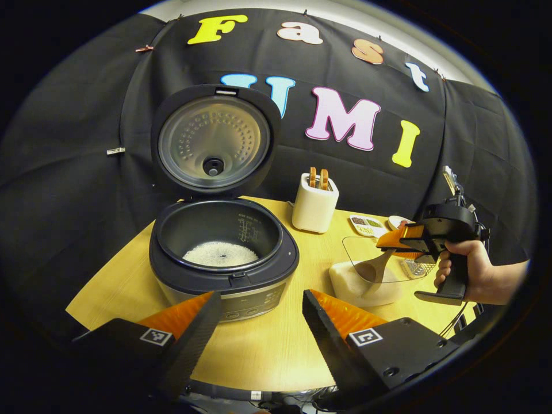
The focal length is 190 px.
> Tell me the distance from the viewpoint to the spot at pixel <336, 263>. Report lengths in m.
0.469
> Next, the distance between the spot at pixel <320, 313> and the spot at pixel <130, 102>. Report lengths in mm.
1085
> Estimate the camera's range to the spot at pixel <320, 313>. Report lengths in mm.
101
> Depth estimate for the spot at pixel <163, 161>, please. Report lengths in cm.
28.0
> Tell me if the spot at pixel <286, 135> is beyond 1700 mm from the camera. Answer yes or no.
no
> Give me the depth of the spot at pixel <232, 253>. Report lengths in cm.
37.9
